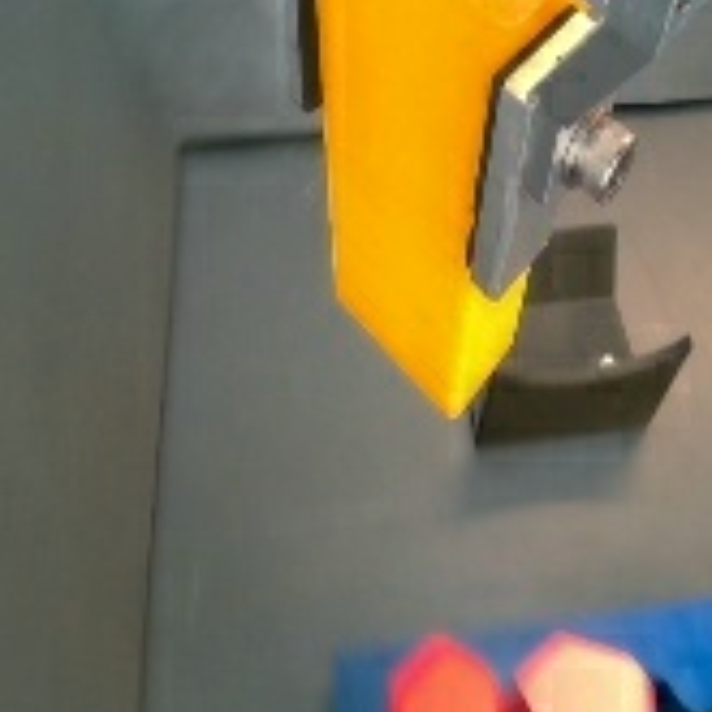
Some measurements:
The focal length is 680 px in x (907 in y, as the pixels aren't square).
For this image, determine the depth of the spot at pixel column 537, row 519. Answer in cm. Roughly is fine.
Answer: 43 centimeters
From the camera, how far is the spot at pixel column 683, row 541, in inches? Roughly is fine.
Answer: 17 inches
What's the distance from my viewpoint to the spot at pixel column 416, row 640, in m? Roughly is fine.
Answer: 0.40 meters
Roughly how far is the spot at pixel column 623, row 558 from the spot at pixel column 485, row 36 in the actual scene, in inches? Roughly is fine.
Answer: 14 inches
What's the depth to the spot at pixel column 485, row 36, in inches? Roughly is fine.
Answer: 4 inches
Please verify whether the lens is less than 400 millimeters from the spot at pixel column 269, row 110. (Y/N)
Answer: N
